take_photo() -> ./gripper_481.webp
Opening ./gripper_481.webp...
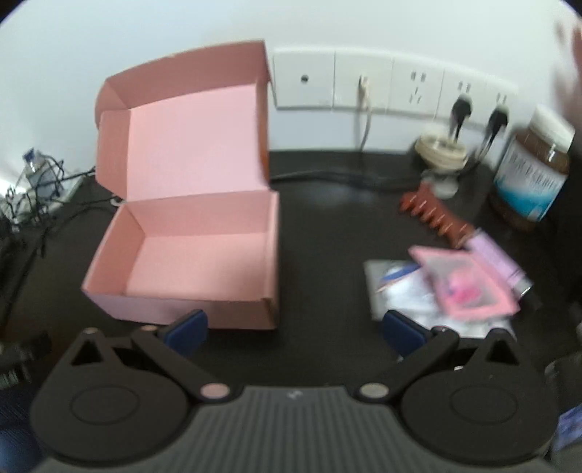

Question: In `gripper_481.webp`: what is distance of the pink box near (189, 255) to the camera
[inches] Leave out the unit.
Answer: 11

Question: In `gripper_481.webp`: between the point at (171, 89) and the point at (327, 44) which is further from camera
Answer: point at (327, 44)

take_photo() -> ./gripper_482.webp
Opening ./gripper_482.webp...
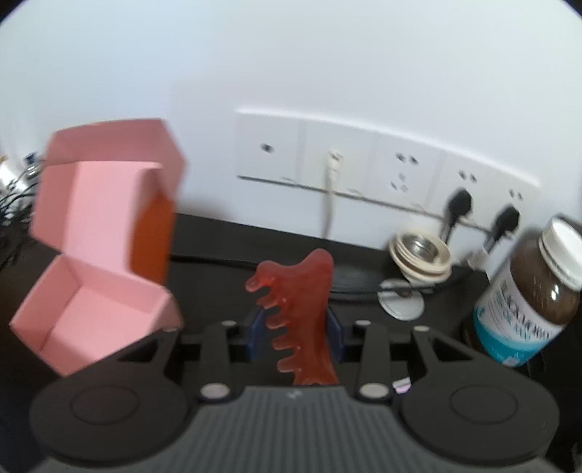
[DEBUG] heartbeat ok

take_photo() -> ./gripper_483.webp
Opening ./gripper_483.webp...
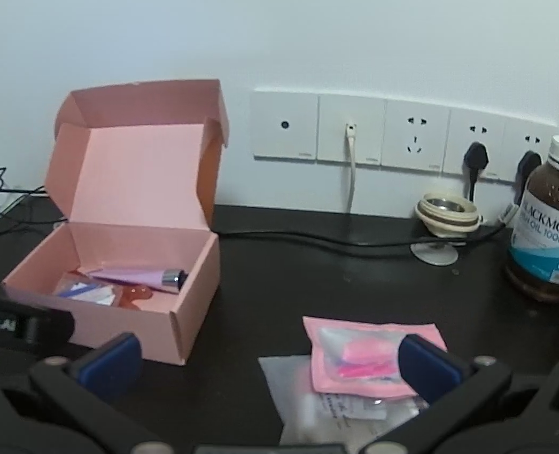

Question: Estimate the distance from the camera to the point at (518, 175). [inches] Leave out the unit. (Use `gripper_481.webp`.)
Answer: 10

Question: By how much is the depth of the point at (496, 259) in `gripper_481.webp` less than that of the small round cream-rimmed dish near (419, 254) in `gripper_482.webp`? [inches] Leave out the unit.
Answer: 3

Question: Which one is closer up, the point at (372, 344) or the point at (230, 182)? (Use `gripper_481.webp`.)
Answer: point at (372, 344)

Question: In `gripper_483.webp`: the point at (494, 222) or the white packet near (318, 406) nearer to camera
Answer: white packet near (318, 406)

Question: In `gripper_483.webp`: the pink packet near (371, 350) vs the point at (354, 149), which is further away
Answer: point at (354, 149)

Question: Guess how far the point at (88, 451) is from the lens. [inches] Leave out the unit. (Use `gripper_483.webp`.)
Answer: 2

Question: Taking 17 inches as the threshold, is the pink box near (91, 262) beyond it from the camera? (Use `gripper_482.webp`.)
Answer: no

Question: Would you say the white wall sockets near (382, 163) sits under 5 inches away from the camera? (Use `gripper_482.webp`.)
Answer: no

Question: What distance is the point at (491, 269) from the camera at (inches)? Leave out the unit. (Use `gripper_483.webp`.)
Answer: 16

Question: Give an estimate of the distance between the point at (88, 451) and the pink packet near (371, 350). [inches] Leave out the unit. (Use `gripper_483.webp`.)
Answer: 10

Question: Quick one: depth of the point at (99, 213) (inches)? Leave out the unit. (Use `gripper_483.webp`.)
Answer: 15

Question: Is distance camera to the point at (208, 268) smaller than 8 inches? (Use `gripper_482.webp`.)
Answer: no

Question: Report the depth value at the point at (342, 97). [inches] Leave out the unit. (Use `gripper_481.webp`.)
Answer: 14

